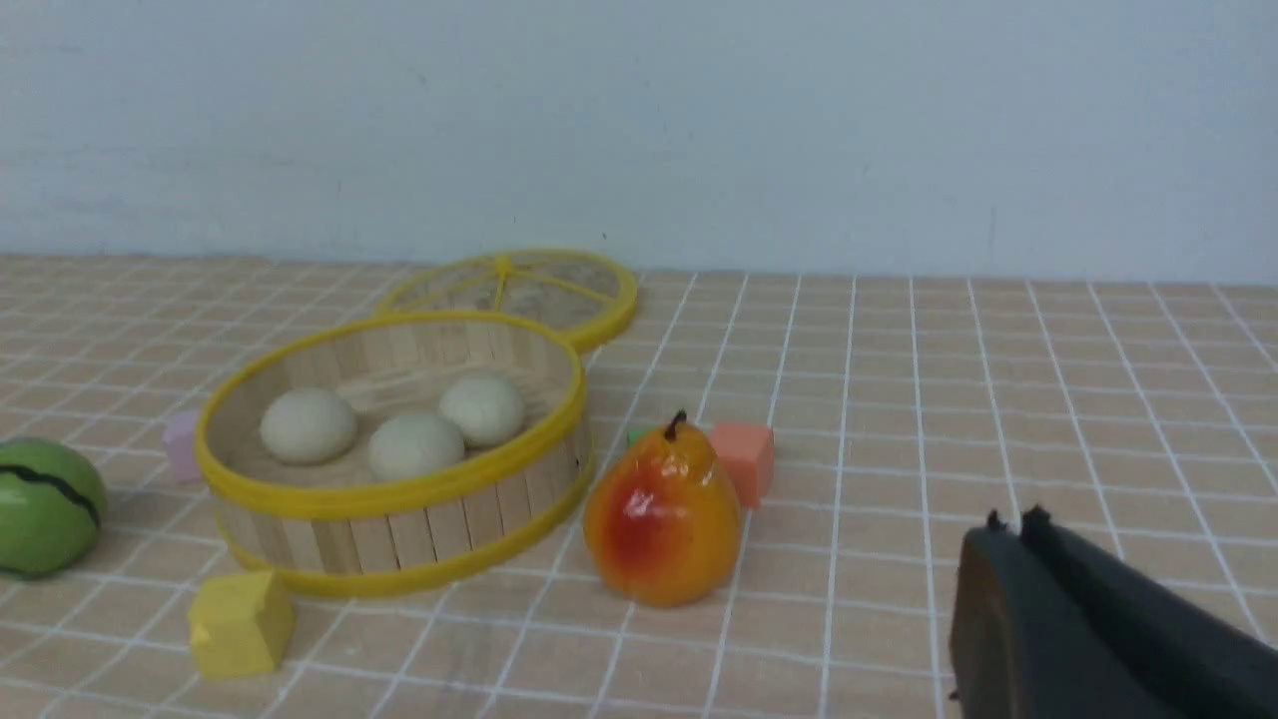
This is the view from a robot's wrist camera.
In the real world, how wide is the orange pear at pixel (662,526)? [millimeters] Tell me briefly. Probably around 79 millimeters.
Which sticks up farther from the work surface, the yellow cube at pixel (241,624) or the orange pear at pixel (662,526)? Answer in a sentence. The orange pear is taller.
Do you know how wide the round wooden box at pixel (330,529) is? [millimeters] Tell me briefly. Around 202 millimeters across.
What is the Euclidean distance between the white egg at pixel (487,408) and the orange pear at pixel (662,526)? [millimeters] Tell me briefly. 164 millimeters or so.
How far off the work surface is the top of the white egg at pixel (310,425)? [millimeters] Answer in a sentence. It reaches 67 millimeters.
